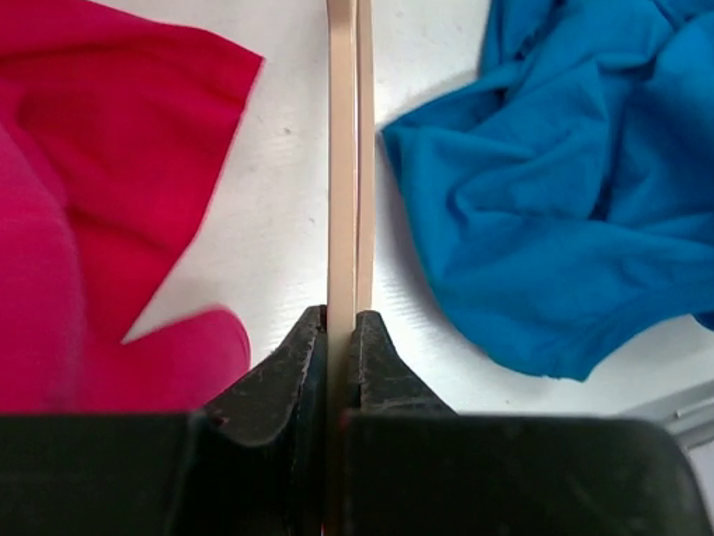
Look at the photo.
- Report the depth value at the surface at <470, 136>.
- 32.3 cm, roughly.
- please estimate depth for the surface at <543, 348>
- Around 34.2 cm.
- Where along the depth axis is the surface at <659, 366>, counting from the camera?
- Estimated at 42.0 cm.
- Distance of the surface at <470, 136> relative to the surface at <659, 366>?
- The distance is about 24.7 cm.
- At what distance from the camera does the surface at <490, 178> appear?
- 33.1 cm from the camera.
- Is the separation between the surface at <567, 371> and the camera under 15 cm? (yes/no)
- No.
